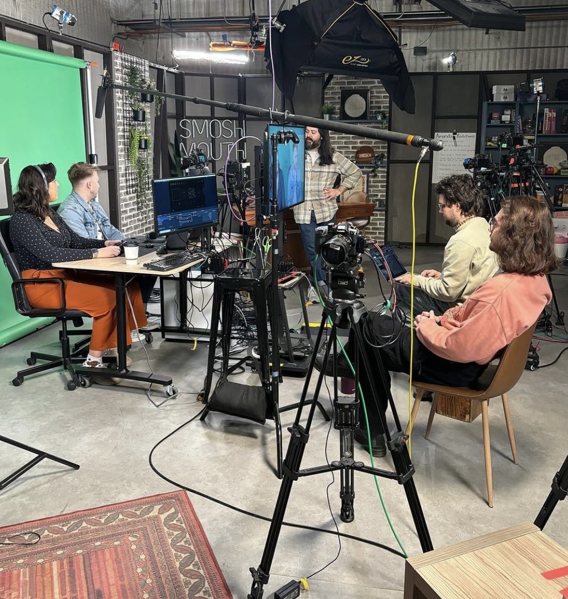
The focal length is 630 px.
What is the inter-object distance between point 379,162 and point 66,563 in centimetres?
699

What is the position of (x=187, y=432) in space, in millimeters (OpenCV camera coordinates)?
(-485, 667, 3129)

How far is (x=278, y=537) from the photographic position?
2.18m

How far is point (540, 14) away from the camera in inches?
275

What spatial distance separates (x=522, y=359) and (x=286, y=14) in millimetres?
3263

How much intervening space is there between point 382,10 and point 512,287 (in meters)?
6.15

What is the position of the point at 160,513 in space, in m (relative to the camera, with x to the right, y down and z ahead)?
(-0.48, 0.83, 2.43)

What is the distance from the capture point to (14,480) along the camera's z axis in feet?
8.67

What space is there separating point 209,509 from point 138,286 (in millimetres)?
1986

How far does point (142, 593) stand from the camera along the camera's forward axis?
6.56 ft

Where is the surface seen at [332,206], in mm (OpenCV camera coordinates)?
(435, -836, 5634)

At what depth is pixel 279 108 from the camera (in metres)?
8.51

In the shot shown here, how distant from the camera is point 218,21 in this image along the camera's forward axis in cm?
731

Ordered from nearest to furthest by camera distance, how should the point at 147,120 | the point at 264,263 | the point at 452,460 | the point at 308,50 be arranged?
the point at 452,460 < the point at 264,263 < the point at 308,50 < the point at 147,120

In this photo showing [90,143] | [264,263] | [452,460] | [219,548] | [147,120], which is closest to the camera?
[219,548]

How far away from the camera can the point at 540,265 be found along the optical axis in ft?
7.80

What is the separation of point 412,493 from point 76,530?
126 cm

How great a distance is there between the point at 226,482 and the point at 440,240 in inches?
265

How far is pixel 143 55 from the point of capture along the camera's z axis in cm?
799

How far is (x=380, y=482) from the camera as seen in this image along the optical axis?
2.72 metres

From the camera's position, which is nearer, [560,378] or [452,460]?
[452,460]

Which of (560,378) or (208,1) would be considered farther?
(208,1)

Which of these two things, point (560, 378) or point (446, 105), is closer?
point (560, 378)
